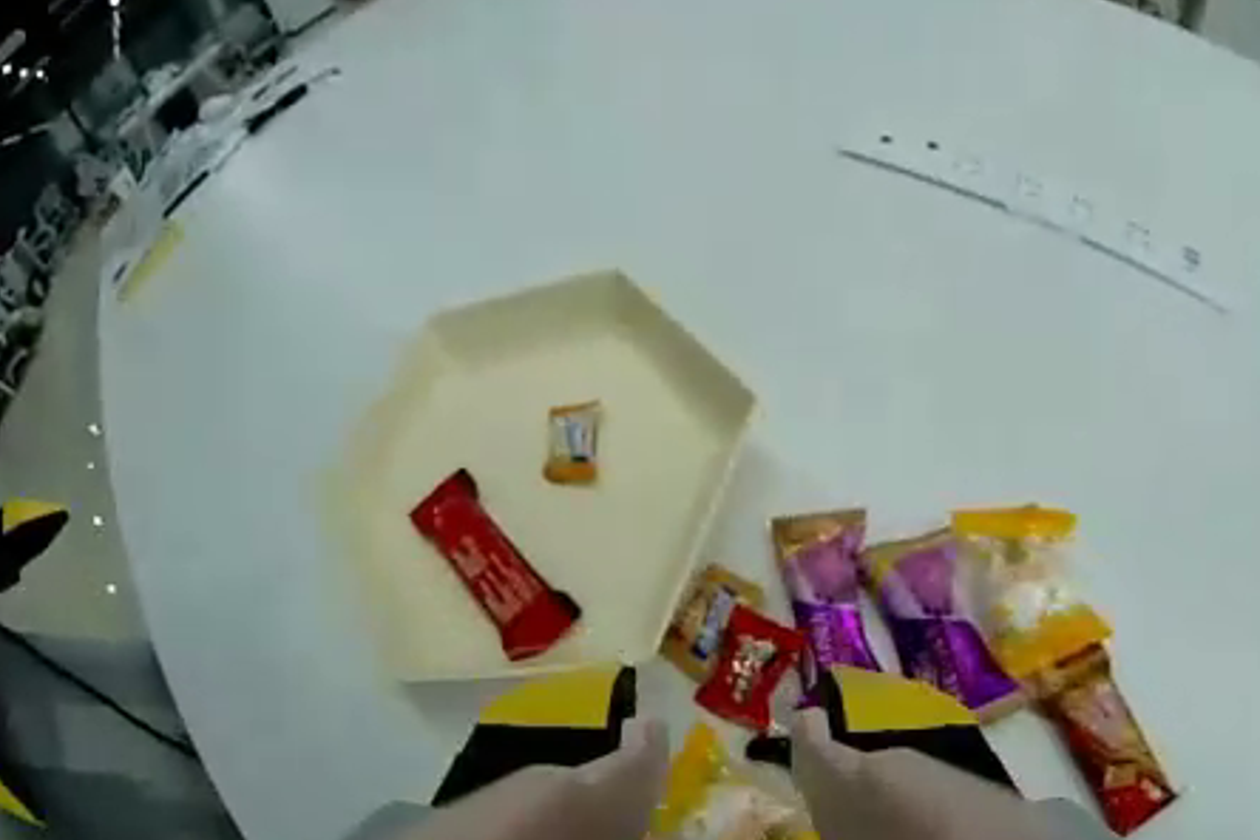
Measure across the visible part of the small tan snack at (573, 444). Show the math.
True size ≈ 3.7 cm
Edge pixels: (571, 484), (576, 405)
Apparent size = √((576 - 571)² + (484 - 405)²) = 79 px
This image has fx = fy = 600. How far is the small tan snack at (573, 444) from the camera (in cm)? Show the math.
Depth = focal length · true size / apparent size = 600 · 3.7 / 79 = 28.1 cm
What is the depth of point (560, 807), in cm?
6.3
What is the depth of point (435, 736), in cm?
21.3
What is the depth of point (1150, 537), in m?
0.215
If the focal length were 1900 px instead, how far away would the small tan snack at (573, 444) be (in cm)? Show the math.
Depth = focal length · true size / apparent size = 1900 · 3.7 / 79 = 89.0 cm
